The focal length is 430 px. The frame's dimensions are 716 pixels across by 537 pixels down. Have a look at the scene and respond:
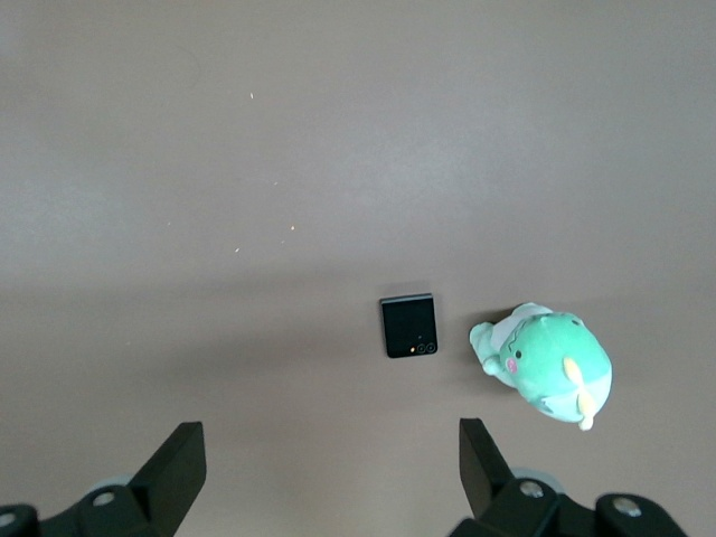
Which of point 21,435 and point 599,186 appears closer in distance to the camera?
point 599,186

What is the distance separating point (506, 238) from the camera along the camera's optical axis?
0.580 meters

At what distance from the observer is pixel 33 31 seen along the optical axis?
547mm

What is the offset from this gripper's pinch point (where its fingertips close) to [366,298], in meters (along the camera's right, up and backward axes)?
(0.019, 0.022, -0.430)

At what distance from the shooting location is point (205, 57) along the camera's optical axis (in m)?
0.551

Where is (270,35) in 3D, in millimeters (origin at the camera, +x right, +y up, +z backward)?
(-115, 299, -546)

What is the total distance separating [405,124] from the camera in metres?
0.561

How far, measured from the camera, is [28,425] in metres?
0.619

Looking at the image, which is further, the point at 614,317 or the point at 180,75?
the point at 614,317

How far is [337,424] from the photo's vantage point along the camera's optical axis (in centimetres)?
61.6

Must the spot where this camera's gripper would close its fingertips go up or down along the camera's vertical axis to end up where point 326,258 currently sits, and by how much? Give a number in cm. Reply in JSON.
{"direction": "up", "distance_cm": 7.5}

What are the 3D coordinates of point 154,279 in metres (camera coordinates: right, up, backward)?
(-0.282, -0.012, -0.591)

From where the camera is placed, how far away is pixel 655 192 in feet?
1.865

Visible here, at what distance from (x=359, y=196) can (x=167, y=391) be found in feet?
1.264

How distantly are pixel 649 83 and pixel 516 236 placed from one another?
25.5cm

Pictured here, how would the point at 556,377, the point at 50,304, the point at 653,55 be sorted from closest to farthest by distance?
the point at 556,377 < the point at 653,55 < the point at 50,304

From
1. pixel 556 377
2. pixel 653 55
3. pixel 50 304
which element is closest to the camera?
pixel 556 377

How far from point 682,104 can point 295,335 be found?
0.591 metres

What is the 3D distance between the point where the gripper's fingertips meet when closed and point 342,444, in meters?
0.495

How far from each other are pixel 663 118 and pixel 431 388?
1.545ft

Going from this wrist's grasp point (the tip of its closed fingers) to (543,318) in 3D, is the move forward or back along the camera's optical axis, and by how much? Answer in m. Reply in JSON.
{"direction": "forward", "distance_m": 0.276}

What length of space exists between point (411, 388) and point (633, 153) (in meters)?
0.432

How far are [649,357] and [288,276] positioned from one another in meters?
0.514

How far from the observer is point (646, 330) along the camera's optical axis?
59.3cm

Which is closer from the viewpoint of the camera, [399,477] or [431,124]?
[431,124]

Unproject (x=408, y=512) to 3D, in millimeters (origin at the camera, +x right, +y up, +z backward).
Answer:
(71, -358, -634)

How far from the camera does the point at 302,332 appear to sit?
600mm
